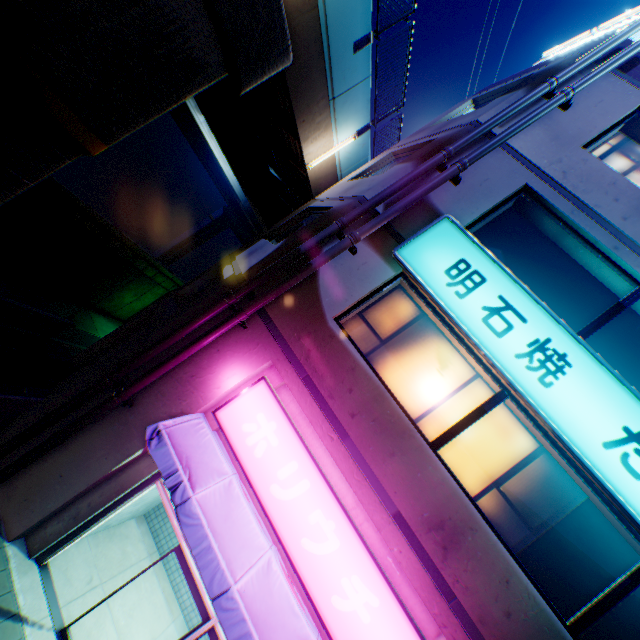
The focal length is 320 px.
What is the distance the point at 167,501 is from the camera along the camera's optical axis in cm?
570

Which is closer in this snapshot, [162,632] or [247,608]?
[247,608]

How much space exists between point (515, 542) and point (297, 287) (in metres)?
5.54

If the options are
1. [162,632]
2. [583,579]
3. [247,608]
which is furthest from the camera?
[162,632]

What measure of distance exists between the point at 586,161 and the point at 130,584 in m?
12.8

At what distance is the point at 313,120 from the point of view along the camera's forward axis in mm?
9172

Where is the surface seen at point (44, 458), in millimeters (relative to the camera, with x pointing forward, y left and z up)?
(5828, 5018, -2522)

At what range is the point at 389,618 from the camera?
450 centimetres

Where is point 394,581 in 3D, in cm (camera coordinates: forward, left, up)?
(500, -116, -408)

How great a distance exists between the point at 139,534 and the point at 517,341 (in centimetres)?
956

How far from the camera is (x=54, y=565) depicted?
5859mm

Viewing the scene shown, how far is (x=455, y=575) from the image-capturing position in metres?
4.48

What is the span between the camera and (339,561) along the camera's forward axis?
189 inches

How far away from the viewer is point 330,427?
533cm

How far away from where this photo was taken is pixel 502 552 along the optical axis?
177 inches

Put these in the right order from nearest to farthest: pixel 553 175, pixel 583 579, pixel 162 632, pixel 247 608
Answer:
pixel 247 608 < pixel 583 579 < pixel 553 175 < pixel 162 632

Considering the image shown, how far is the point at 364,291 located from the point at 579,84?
6.01 m

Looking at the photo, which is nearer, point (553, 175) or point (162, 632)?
point (553, 175)

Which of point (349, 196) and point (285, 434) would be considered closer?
point (285, 434)

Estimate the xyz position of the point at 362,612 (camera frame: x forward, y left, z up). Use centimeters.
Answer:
(456, -61, -417)

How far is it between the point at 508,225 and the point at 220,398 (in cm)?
680

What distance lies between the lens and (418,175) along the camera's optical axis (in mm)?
6258

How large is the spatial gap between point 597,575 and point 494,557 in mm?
1796
